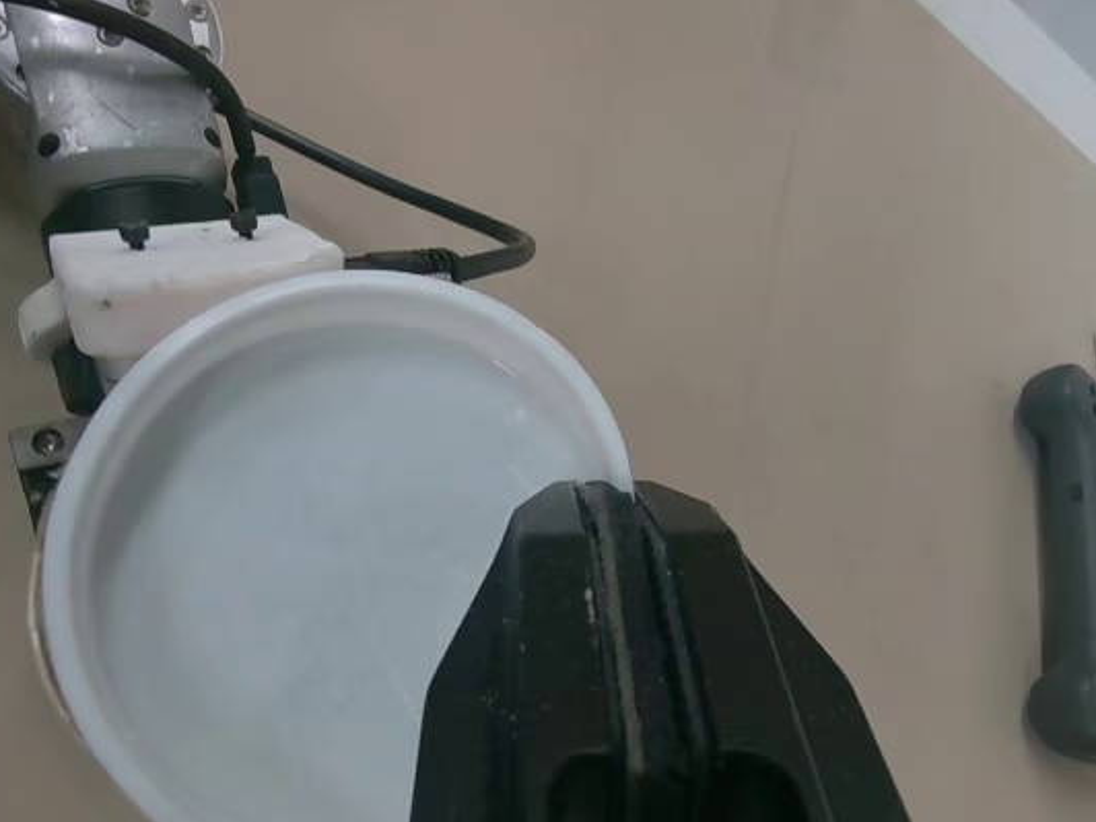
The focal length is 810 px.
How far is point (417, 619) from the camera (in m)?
0.103
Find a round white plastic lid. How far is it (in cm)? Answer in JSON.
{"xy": [285, 499], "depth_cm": 10.0}
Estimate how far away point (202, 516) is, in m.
0.097
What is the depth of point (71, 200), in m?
0.195
